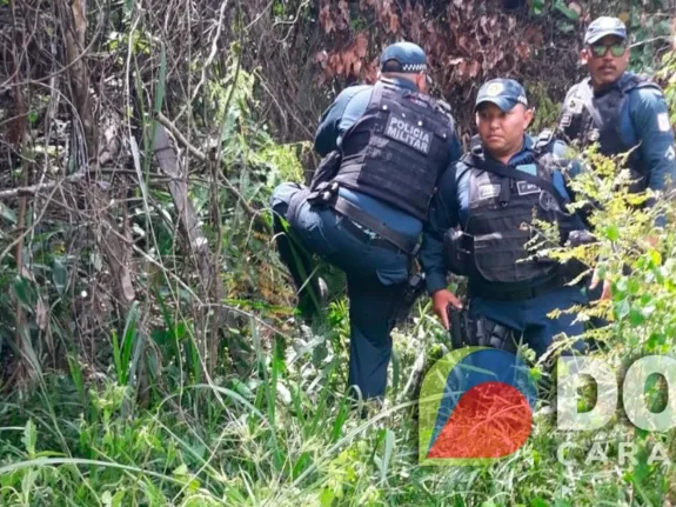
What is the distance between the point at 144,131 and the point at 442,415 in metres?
1.40

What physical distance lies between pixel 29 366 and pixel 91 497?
2.36 feet

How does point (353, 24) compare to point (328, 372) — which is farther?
point (353, 24)

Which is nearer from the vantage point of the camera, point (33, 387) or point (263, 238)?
point (33, 387)

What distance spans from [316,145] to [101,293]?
3.76 feet

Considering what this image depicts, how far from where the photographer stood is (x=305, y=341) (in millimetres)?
3972

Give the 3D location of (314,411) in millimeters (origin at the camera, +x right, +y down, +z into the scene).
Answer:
(-84, 562, 3452)

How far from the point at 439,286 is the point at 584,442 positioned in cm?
105

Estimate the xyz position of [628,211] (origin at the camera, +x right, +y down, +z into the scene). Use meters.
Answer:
(0.80, -0.12, 2.66)

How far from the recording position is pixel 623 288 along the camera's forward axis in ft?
8.14

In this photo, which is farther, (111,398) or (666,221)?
(666,221)

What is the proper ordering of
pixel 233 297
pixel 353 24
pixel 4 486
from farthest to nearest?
pixel 353 24 > pixel 233 297 > pixel 4 486

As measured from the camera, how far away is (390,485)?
2989mm

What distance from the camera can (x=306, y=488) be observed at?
9.04ft

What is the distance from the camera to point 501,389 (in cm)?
329

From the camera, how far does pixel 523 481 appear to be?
9.36 feet

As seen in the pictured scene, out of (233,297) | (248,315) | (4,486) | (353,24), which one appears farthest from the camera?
(353,24)

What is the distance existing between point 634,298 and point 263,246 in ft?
6.42

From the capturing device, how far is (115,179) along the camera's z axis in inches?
134

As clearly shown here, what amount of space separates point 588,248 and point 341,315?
153cm

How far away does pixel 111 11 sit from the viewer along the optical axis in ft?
10.9

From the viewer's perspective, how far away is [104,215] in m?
3.27

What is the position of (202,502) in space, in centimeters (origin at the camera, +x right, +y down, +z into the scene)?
(-36, 67, 261)
